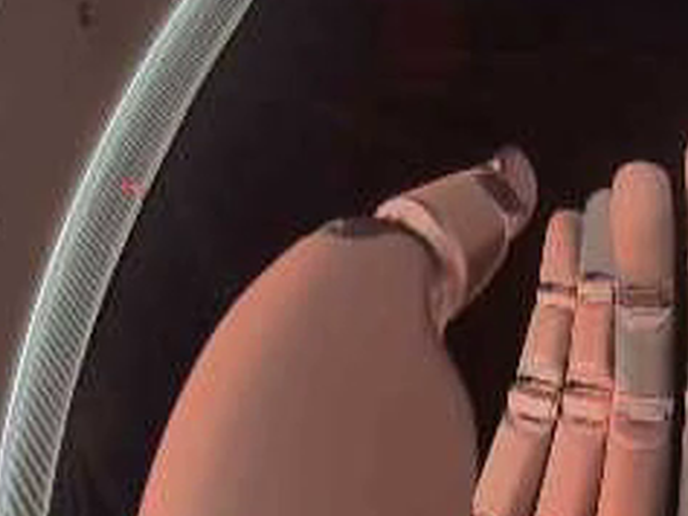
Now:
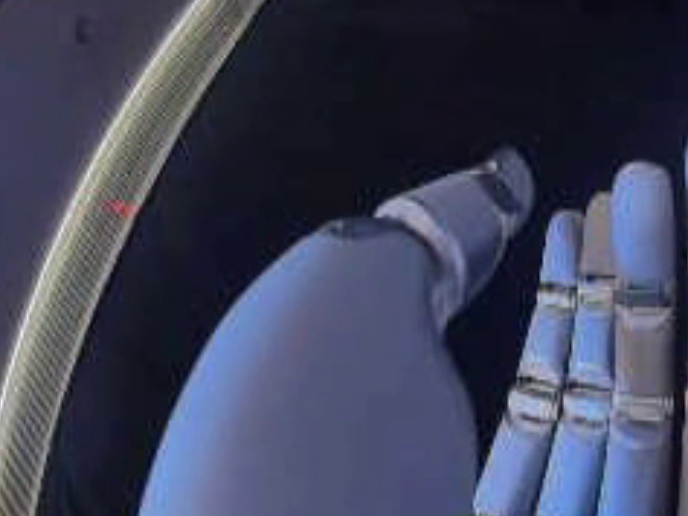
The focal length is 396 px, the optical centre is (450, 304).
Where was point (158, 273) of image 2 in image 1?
[168, 251]
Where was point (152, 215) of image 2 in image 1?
[161, 194]
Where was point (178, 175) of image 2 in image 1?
[186, 152]
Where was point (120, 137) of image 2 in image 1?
[127, 118]
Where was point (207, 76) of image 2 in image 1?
[213, 53]
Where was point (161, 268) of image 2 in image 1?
[171, 245]
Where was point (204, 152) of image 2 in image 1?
[212, 128]
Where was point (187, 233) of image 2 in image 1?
[196, 209]
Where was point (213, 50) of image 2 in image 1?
[218, 27]
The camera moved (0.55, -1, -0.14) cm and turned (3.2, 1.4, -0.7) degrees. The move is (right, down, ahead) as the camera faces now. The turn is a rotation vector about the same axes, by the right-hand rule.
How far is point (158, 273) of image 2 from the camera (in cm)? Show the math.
Same point in image 1: (168, 251)
Lens distortion: too large to triangulate
Depth: about 106.7 cm
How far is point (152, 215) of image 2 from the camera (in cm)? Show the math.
Same point in image 1: (161, 194)
Lens distortion: too large to triangulate
Depth: about 119.3 cm
